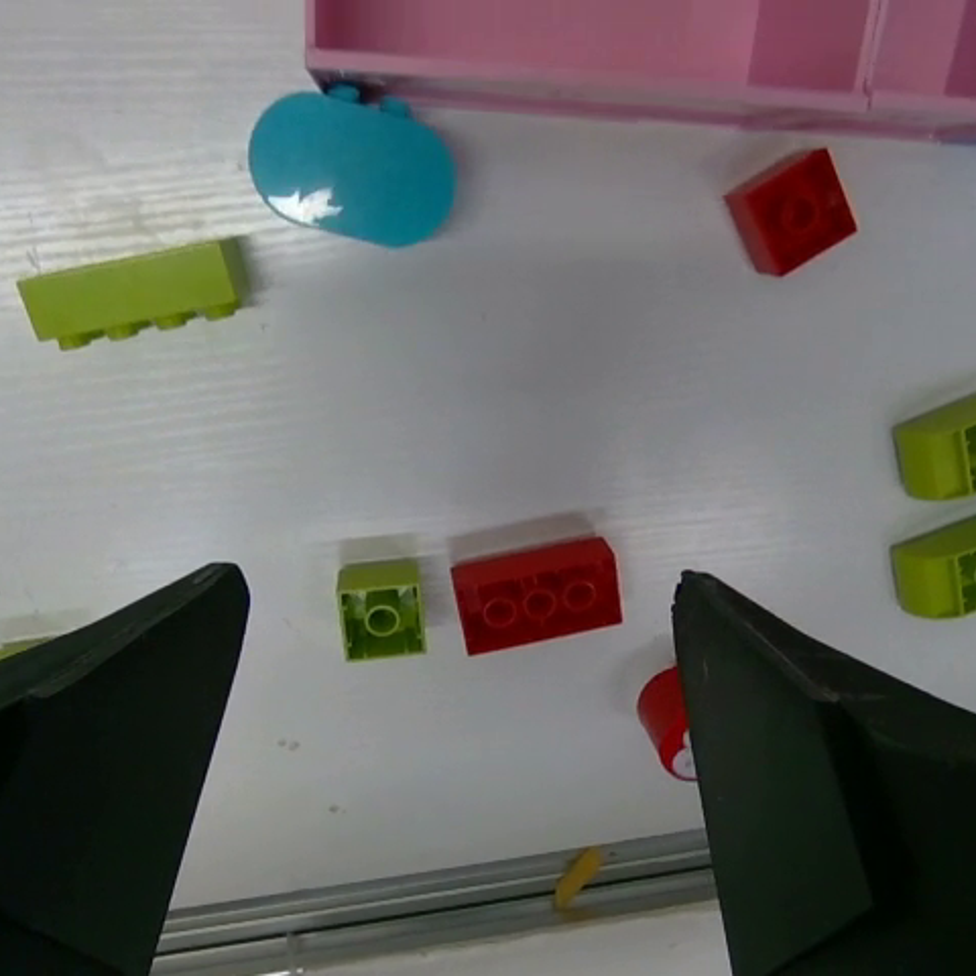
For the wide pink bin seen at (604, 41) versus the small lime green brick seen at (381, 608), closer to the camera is the wide pink bin.
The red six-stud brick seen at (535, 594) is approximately 3.7 cm in width.
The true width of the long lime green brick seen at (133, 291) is 2.2 cm.
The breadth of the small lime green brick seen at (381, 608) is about 3.2 cm.
